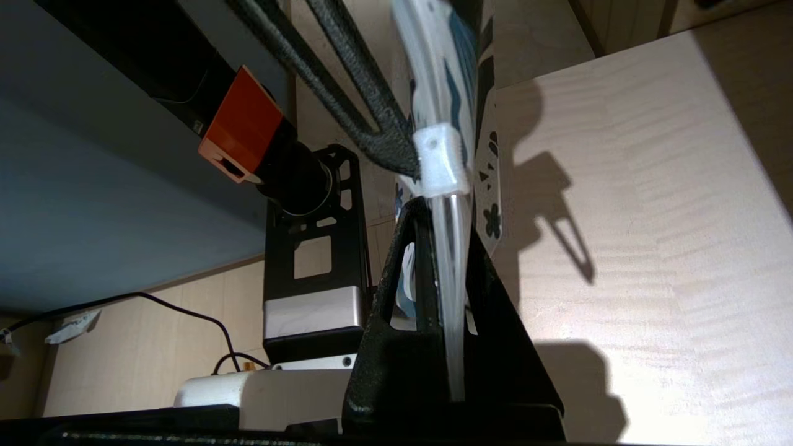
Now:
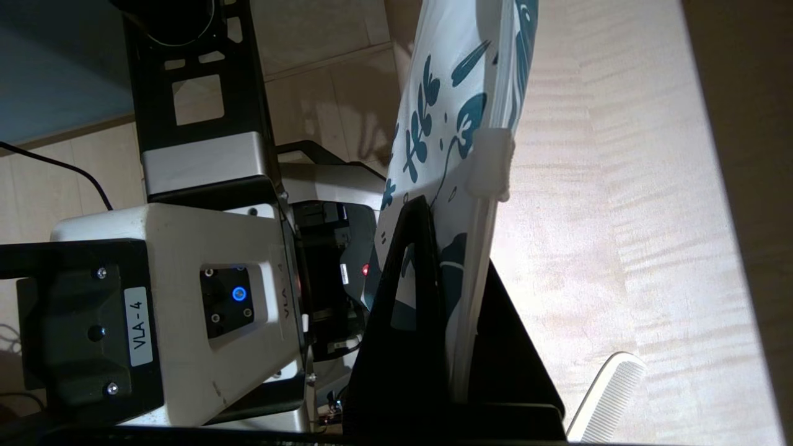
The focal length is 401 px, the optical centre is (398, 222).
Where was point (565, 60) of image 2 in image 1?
[637, 236]
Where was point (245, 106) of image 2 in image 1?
[348, 264]
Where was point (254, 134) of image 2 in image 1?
[354, 288]
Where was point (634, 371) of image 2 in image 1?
out of view
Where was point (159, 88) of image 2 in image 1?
[285, 248]
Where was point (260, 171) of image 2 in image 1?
[356, 322]
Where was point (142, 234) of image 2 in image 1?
[238, 402]
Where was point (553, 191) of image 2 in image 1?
[637, 376]
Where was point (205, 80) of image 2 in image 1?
[321, 239]
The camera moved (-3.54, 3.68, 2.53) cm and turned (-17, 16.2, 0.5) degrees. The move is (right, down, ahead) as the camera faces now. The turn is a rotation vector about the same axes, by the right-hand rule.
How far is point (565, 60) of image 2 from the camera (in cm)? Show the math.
Same point in image 1: (637, 236)
Lens distortion: small
Without the rotation = (637, 236) rotated by (17, -16.2, -0.5) degrees = (507, 118)
Parallax in x = 507 - 565 = -58 px
Pixels from centre = 507 - 398 = 109 px
Depth = (focal length × move right - pixels from centre × move ahead) / parallax = (401 × (-3.54) - 109 × 2.53) / (-58) = (-1419.54 - 275.77) / (-58) = -1695.31 / (-58) = 29.2 cm
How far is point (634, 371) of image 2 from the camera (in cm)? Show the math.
Same point in image 1: out of view, so can't triangulate
Depth by eye ≈ 27.0 cm
